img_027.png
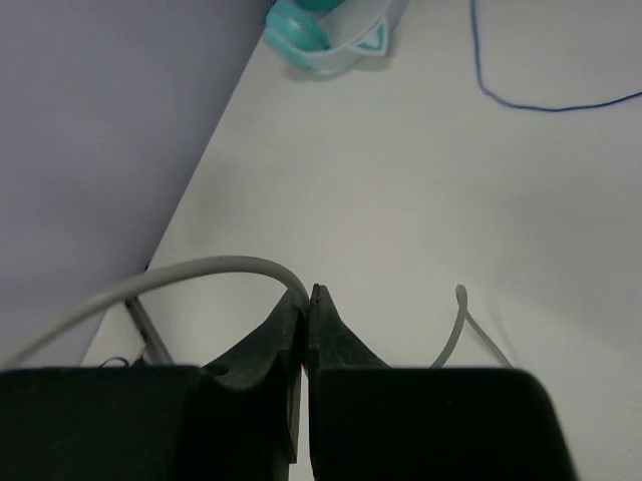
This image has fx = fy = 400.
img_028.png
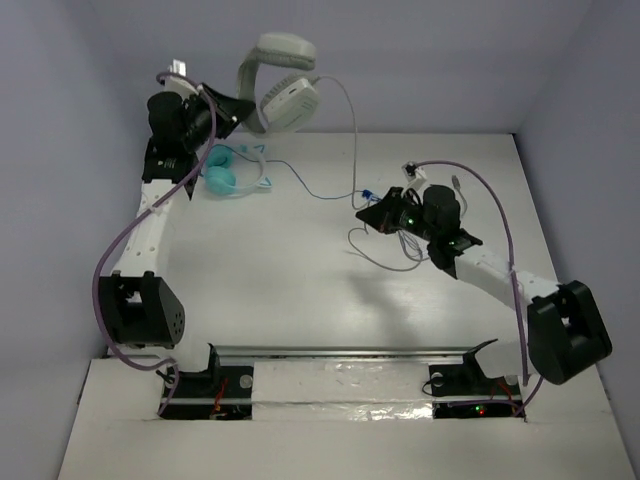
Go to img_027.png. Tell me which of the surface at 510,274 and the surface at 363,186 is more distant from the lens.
the surface at 363,186
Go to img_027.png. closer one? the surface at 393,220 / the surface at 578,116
the surface at 578,116
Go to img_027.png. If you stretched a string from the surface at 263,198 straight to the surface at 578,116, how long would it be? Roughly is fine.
about 36 centimetres
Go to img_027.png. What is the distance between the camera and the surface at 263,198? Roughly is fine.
about 52 centimetres
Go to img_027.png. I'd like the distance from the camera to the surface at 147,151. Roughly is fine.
about 69 centimetres
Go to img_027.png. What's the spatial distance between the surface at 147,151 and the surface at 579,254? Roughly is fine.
about 66 centimetres
